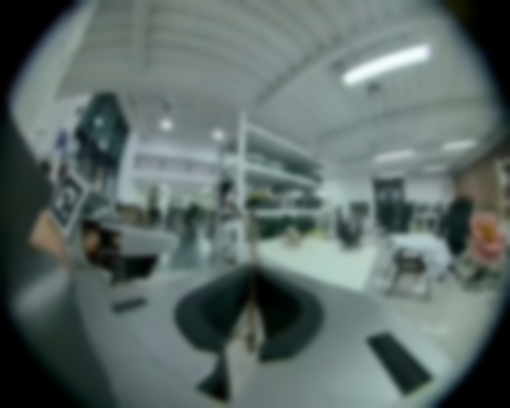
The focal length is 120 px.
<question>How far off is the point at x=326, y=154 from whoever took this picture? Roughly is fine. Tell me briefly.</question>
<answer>Maybe 3.5 meters.</answer>
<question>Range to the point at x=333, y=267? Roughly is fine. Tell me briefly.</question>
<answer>0.5 meters, roughly.</answer>
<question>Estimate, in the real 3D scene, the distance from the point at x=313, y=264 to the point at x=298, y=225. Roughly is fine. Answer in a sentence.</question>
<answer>I get 1.1 meters.</answer>
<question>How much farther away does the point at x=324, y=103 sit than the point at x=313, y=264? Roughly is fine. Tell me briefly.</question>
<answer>Approximately 1.1 meters.</answer>
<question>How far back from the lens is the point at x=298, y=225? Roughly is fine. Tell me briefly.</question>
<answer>Depth: 1.6 meters.</answer>
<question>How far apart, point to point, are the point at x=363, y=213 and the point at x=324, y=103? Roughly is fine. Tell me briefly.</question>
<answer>Just about 4.3 meters.</answer>
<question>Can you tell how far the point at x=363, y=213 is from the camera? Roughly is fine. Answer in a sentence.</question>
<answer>It's about 3.8 meters away.</answer>
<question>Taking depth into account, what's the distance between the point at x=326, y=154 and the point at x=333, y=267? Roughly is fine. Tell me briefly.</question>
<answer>About 4.2 meters, straight-line.</answer>
